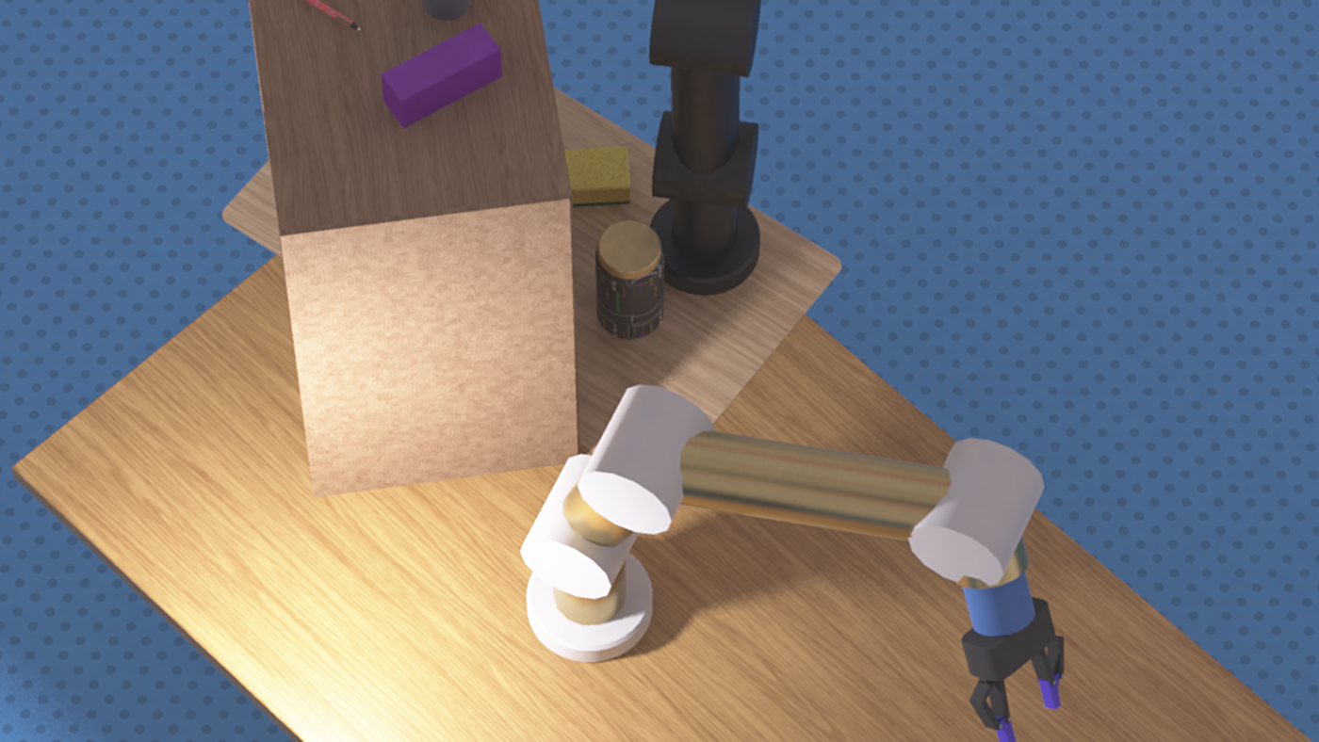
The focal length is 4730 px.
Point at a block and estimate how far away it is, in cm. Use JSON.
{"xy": [442, 75], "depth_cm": 501.5}
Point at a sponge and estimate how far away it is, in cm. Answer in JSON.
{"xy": [598, 176], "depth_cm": 563.5}
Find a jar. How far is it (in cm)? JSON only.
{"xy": [629, 280], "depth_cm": 544.9}
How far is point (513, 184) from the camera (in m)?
5.01
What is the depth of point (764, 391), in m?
5.53
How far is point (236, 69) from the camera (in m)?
6.57
